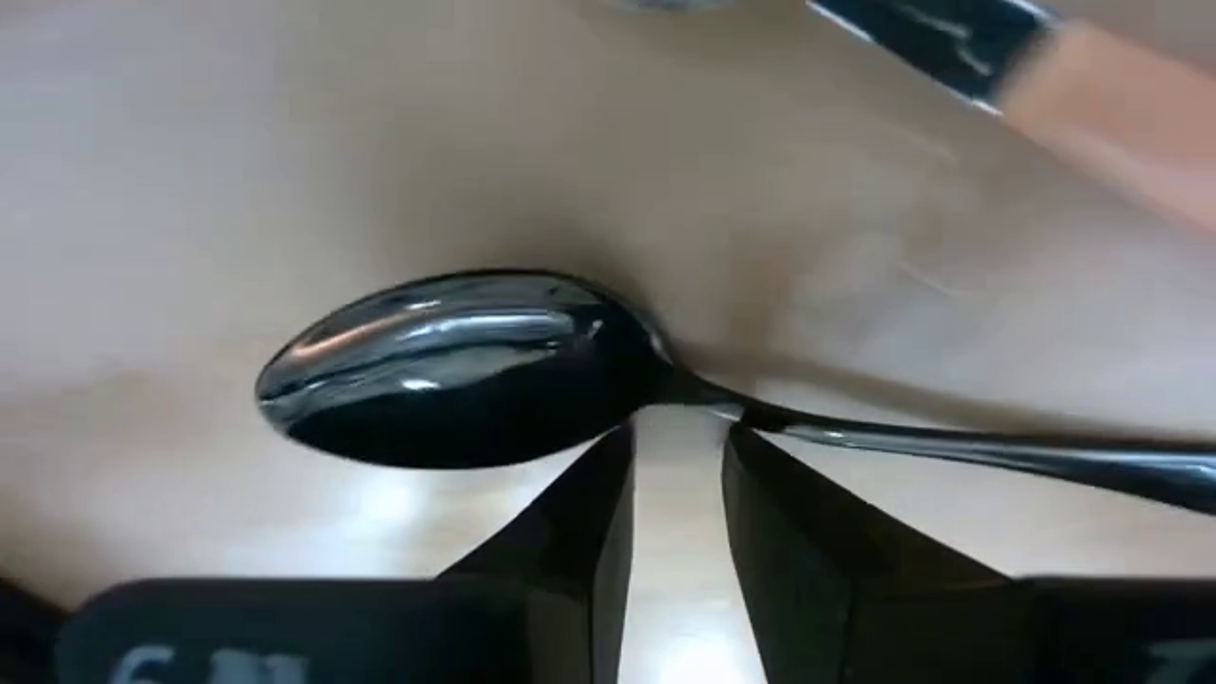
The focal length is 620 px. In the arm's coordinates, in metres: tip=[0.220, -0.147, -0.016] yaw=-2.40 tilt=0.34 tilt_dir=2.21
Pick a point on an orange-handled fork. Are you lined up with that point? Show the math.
Orange-handled fork: pixel (1064, 76)
Going straight down, the gripper lands at: (670, 455)
Offset right in the picture ≈ 0.036 m
Offset up in the picture ≈ 0.066 m
Picture right, in the arm's axes = (cos(yaw), sin(yaw)) = (cos(-2.40), sin(-2.40)) = (-0.737, -0.675)
Picture up, in the arm's axes = (-sin(yaw), cos(yaw)) = (0.675, -0.737)
Move = offset right × picture right + offset up × picture up = 0.036 × (-0.737, -0.675) + 0.066 × (0.675, -0.737) = (0.018, -0.073) m
New position = tip + move = (0.220, -0.147) + (0.018, -0.073) = (0.238, -0.220) m
Length of the move = √(0.018² + (-0.073)²) = 0.075 m
Lined up (within 0.02 m)? 0.075 ≥ 0.02, so no
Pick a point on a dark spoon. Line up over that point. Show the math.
Dark spoon: pixel (456, 371)
Going straight down, the gripper lands at: (670, 455)
Offset right in the picture ≈ -0.034 m
Offset up in the picture ≈ 0.023 m
Picture right, in the arm's axes = (cos(yaw), sin(yaw)) = (cos(-2.40), sin(-2.40)) = (-0.737, -0.675)
Picture up, in the arm's axes = (-sin(yaw), cos(yaw)) = (0.675, -0.737)
Move = offset right × picture right + offset up × picture up = -0.034 × (-0.737, -0.675) + 0.023 × (0.675, -0.737) = (0.041, 0.006) m
New position = tip + move = (0.220, -0.147) + (0.041, 0.006) = (0.261, -0.141) m
Length of the move = √(0.041² + 0.006²) = 0.041 m
Lined up before the move (within 0.02 m)? 0.041 ≥ 0.02, so no
